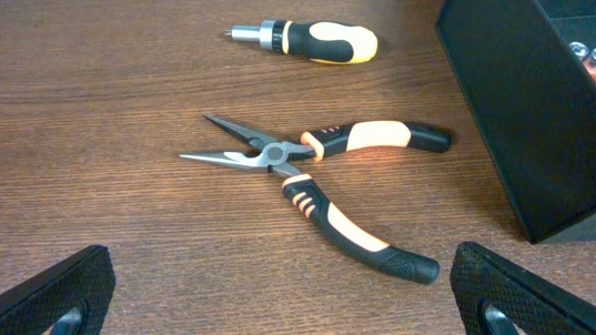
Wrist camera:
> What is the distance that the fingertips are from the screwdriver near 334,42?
Approximately 18.8 cm.
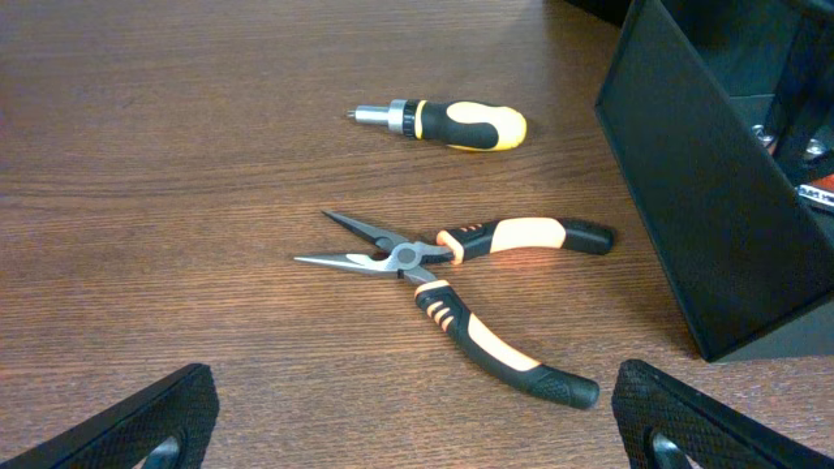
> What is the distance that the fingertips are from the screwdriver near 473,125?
Approximately 18.8 cm.
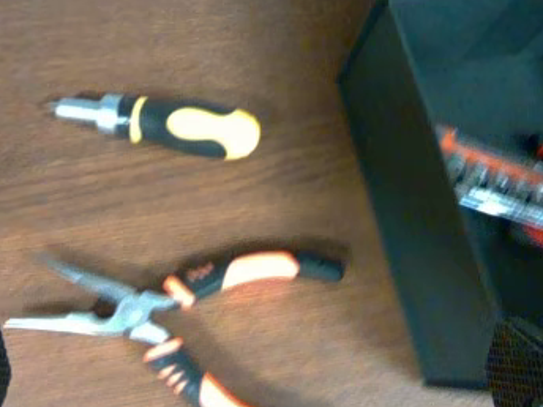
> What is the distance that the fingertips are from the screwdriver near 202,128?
Approximately 18.1 cm.
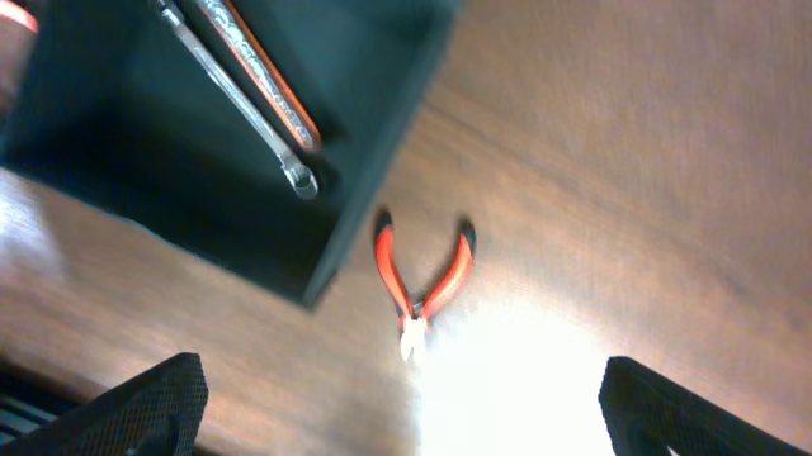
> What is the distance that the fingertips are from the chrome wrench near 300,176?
Approximately 22.8 cm.
